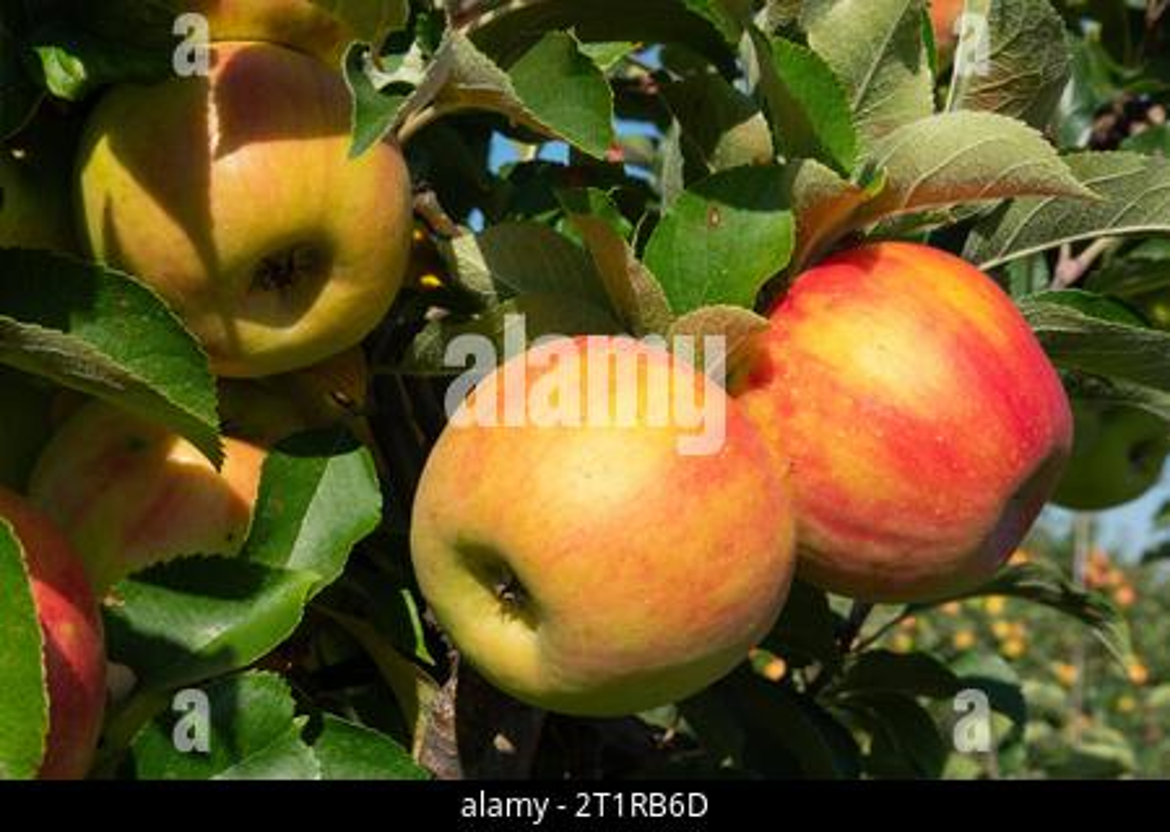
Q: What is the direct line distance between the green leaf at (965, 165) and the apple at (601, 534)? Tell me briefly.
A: Between the green leaf at (965, 165) and the apple at (601, 534), the distance is 12.3 cm.
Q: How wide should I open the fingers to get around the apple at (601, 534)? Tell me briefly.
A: The breadth of the apple at (601, 534) is about 7.5 cm.
